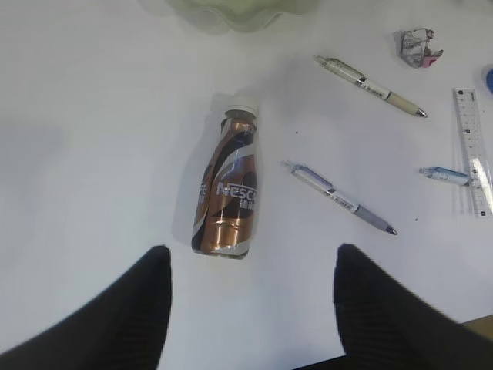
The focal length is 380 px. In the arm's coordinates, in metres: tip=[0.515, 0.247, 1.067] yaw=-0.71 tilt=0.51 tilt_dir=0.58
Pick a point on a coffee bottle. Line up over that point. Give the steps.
Coffee bottle: pixel (229, 196)
Spot straight below the gripper: (212, 235)
Gap right in the image: about 0.016 m
Gap up in the image: about 0.037 m
Image right, in the arm's axes = (cos(yaw), sin(yaw)) = (cos(-0.71), sin(-0.71)) = (0.758, -0.652)
Image up, in the arm's axes = (-sin(yaw), cos(yaw)) = (0.652, 0.758)
Move = gap right * image right + gap up * image up = 0.016 * (0.758, -0.652) + 0.037 * (0.652, 0.758) = (0.036, 0.018) m
Goal = tip + move = (0.515, 0.247) + (0.036, 0.018) = (0.551, 0.265) m
Distance to move = sqrt(0.036^2 + 0.018^2) = 0.040 m
Already lined up (within 0.02 m)? 0.040 >= 0.02, so no
